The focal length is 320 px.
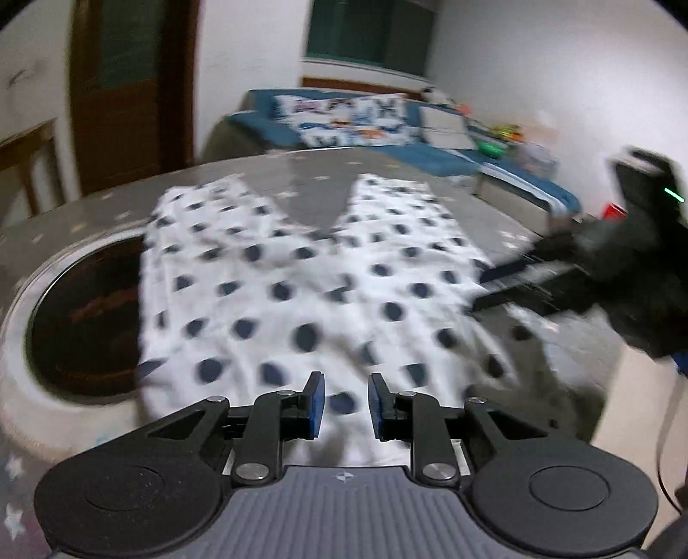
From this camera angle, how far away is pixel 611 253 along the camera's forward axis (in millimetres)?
168

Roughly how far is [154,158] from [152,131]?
20.6 centimetres

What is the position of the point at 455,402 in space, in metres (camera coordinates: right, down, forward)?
(0.072, 0.067, 0.199)

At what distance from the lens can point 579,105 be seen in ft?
6.38

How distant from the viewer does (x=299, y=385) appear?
0.19 m

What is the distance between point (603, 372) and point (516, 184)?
7.915 ft

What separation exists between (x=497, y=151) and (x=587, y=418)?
3071mm

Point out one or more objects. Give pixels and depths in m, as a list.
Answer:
- grey star-patterned table [310, 189]: 0.439 m
- blue sofa [424, 161]: 2.061 m

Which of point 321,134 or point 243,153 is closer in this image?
point 243,153

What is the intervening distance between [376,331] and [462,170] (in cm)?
243.3

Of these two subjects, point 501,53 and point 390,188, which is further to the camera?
point 501,53

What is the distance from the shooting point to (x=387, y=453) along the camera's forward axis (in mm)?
163

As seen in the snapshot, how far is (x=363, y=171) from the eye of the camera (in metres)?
0.54

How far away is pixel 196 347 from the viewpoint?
204mm

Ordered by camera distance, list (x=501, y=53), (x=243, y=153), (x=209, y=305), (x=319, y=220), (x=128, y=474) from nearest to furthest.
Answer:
(x=128, y=474)
(x=209, y=305)
(x=319, y=220)
(x=243, y=153)
(x=501, y=53)

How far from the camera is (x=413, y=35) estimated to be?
9.069ft

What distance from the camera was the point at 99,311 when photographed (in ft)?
0.70

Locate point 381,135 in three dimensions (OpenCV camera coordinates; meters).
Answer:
(0.262, -1.271, 2.204)
